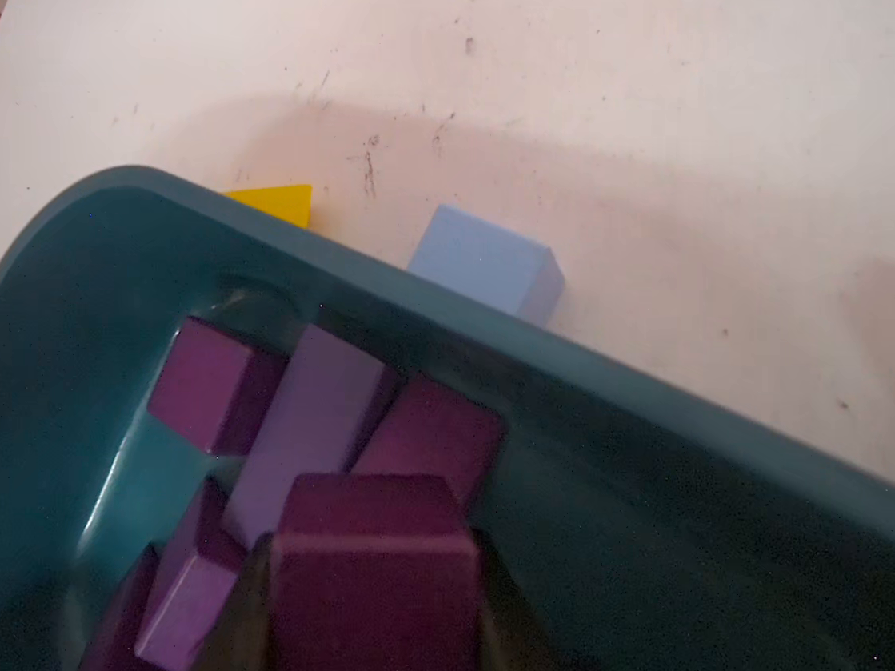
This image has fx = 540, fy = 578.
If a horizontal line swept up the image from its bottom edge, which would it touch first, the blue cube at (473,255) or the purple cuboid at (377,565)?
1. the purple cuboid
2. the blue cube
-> 1
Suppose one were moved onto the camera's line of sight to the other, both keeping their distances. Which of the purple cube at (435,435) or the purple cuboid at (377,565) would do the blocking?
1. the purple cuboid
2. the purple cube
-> 1
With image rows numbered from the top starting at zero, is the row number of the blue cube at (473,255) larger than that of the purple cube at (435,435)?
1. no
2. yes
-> 1
